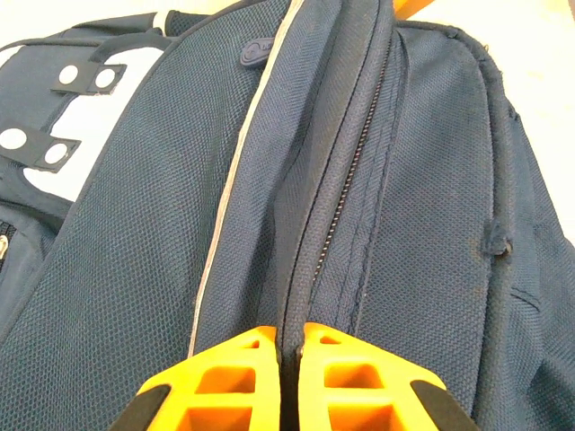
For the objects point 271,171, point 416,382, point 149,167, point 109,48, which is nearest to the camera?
point 416,382

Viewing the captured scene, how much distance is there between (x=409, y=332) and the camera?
11.0cm

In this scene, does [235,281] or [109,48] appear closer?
[235,281]

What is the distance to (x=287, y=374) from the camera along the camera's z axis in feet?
0.261

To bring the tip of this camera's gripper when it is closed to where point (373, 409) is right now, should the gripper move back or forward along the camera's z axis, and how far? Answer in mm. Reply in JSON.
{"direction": "back", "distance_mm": 34}

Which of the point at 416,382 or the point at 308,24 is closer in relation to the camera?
the point at 416,382

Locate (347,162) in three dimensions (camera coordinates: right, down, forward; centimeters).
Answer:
(2.0, -1.6, 11.3)

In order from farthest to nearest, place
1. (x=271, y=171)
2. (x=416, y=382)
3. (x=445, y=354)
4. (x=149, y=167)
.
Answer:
(x=149, y=167)
(x=271, y=171)
(x=445, y=354)
(x=416, y=382)

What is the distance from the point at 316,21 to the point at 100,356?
0.162 metres

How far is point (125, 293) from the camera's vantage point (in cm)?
14.4

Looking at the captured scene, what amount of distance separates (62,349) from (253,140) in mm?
115

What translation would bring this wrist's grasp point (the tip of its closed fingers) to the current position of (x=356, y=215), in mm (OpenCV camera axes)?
(24, -34, 27)

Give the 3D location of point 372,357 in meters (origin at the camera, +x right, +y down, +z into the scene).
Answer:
(0.018, 0.030, 0.072)

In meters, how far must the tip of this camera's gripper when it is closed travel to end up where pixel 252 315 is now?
0.031

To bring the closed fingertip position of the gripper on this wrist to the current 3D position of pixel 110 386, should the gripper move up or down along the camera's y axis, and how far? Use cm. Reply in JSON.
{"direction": "down", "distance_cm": 3.0}

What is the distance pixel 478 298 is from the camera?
0.361 ft

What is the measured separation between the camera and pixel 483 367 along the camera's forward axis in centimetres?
10.3

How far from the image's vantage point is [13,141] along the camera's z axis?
21.6 centimetres

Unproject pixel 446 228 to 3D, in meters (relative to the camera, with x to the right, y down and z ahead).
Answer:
(0.057, 0.005, 0.123)

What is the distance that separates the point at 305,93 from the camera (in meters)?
0.145

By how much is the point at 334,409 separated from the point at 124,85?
0.753 ft

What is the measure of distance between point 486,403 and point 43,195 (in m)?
0.224

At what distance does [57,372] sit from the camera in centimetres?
13.8

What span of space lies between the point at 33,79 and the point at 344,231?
25.5 centimetres

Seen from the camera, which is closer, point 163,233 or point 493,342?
point 493,342

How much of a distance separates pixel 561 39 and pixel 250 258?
36.9cm

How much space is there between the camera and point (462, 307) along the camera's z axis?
0.360 ft
